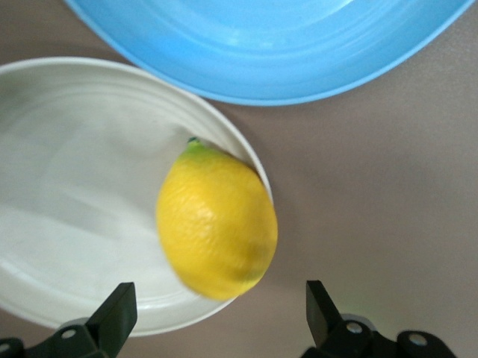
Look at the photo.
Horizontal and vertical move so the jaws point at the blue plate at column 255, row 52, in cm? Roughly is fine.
2 centimetres to the right, then 12 centimetres up
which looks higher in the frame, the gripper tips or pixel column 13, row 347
the gripper tips
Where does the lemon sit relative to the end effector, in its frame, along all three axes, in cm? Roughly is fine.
0 centimetres to the left, then 4 centimetres up, then 1 centimetre back
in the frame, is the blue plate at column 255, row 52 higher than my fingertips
yes
